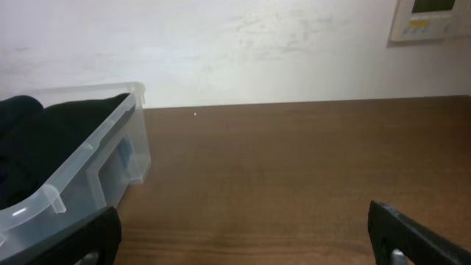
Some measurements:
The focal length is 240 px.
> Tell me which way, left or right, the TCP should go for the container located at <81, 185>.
left
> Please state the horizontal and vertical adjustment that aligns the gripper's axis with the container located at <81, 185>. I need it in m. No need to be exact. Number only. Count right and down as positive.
-0.14, 0.07
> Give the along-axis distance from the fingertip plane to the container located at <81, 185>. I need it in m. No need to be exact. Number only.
0.11
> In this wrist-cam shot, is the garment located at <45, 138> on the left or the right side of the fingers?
left
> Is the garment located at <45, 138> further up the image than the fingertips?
yes
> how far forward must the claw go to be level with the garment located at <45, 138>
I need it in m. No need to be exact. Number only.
0.14
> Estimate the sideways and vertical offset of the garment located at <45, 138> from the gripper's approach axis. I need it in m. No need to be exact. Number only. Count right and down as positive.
-0.19, 0.04
